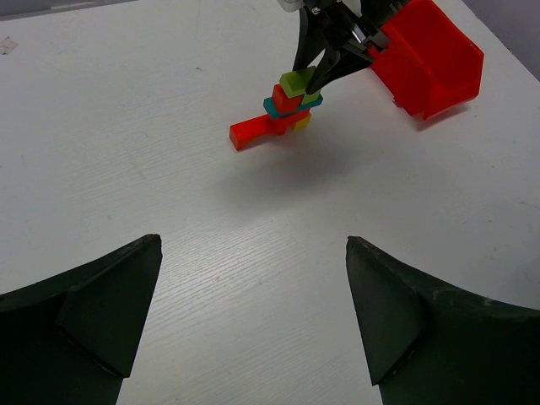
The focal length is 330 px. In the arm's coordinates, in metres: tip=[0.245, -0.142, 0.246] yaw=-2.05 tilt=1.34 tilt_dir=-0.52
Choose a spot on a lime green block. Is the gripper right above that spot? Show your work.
Lime green block: at (293, 82)
Where the gripper would land: (218, 315)
Error right in the picture: about 0.061 m
Error up in the picture: about 0.241 m
Picture right, in the arm's axes = (cos(yaw), sin(yaw)) = (cos(-2.05), sin(-2.05)) = (-0.461, -0.887)
Picture up, in the arm's axes = (-sin(yaw), cos(yaw)) = (0.887, -0.461)
Move = error right * picture right + error up * picture up = 0.061 * (-0.461, -0.887) + 0.241 * (0.887, -0.461) = (0.186, -0.165) m
Target = tip + move = (0.245, -0.142) + (0.186, -0.165) = (0.431, -0.307) m
Length of the move = sqrt(0.186^2 + (-0.165)^2) = 0.249 m
Lined up (within 0.02 m)? 0.249 >= 0.02, so no
